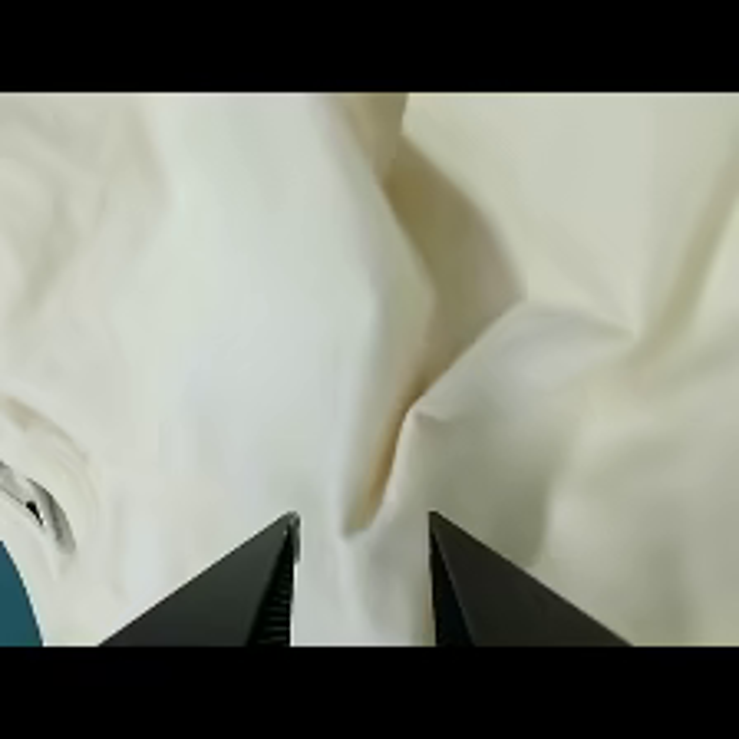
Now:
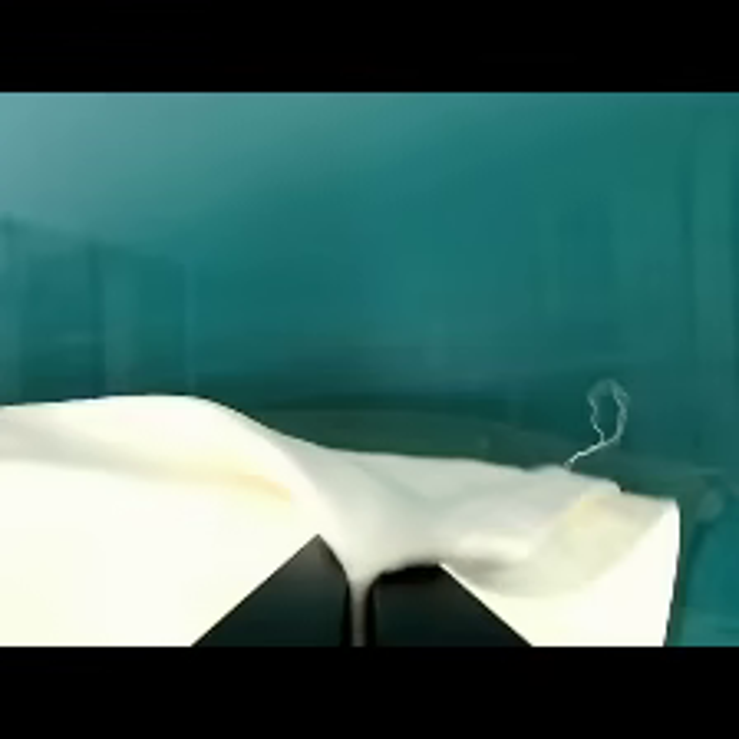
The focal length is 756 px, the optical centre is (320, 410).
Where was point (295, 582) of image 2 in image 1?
on the gripper
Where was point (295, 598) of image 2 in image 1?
on the gripper
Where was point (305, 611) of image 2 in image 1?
on the gripper
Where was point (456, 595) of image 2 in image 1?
on the gripper
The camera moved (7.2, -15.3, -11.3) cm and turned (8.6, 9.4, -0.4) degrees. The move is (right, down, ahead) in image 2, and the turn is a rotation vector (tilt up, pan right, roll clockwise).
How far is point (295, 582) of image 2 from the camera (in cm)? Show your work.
In image 1: it moves with the camera, so can't triangulate
Estimated depth ≈ 12.7 cm
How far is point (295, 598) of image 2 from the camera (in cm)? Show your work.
In image 1: it moves with the camera, so can't triangulate
Estimated depth ≈ 12.1 cm
